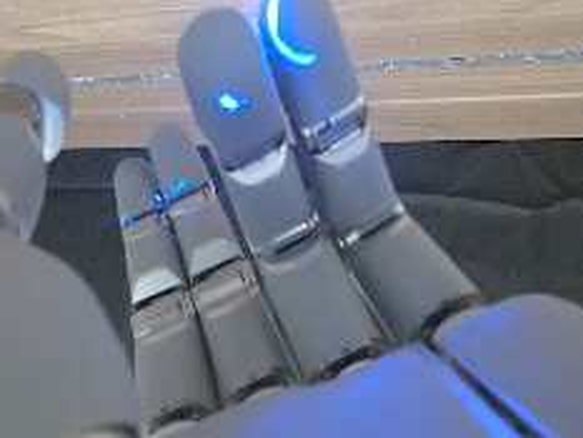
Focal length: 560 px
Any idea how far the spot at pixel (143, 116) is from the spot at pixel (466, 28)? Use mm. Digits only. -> 334
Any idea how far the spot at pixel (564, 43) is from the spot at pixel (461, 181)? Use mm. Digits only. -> 289
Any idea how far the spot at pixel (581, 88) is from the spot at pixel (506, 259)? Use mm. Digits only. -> 219
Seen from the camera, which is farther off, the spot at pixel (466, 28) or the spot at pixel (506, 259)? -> spot at pixel (506, 259)
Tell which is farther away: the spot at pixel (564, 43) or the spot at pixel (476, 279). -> spot at pixel (476, 279)
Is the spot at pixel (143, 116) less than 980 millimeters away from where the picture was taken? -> Yes
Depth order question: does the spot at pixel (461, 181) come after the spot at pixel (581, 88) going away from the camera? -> Yes
